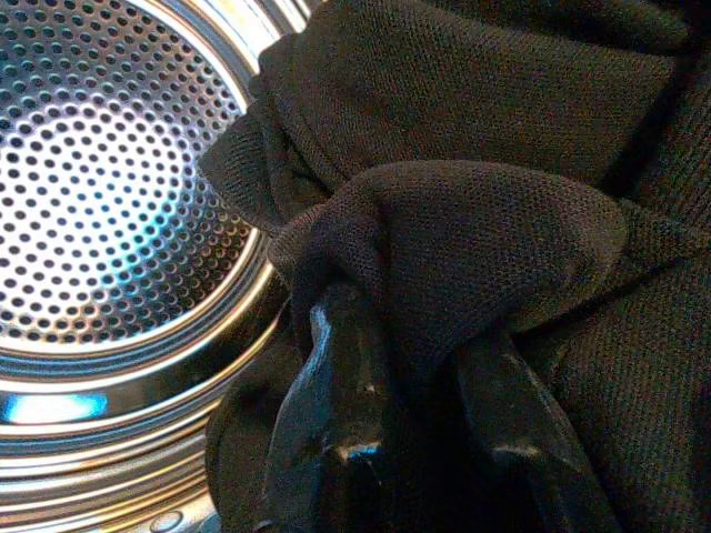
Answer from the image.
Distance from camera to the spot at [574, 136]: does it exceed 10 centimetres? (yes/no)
No.
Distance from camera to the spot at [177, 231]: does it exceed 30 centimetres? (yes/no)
Yes.
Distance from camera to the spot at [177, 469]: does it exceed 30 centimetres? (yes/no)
Yes.
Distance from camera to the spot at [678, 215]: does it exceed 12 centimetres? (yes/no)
No.
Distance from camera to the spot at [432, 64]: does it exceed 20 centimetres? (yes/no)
No.
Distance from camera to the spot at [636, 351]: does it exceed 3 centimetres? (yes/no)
Yes.
